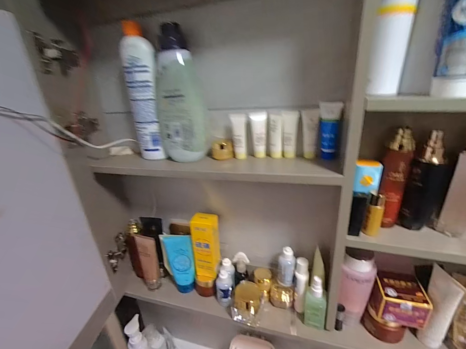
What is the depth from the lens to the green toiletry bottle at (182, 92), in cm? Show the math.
Edges: (168, 22), (190, 162)
Actual span parallel to the image plane ≈ 26.9 cm
Apparent span = √((190 − 168)² + (162 − 22)²) = 142 px
Focal length ≈ 240 px
Depth = focal length × actual span / apparent span = 240 × 26.9 / 142 = 45.5 cm
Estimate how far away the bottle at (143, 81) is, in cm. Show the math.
Edges: (133, 20), (148, 159)
Actual span parallel to the image plane ≈ 27.9 cm
Apparent span = √((148 − 133)² + (159 − 20)²) = 140 px
Depth = focal length × actual span / apparent span = 240 × 27.9 / 140 = 47.8 cm
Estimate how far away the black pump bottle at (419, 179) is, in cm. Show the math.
Edges: (442, 130), (411, 229)
Actual span parallel to the image plane ≈ 16.6 cm
Apparent span = √((442 − 411)² + (229 − 130)²) = 104 px
Depth = focal length × actual span / apparent span = 240 × 16.6 / 104 = 38.3 cm
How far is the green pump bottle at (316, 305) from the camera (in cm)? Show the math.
Edges: (317, 276), (313, 327)
Actual span parallel to the image plane ≈ 10.5 cm
Apparent span = √((317 − 313)² + (327 − 276)²) = 51 px
Depth = focal length × actual span / apparent span = 240 × 10.5 / 51 = 49.4 cm
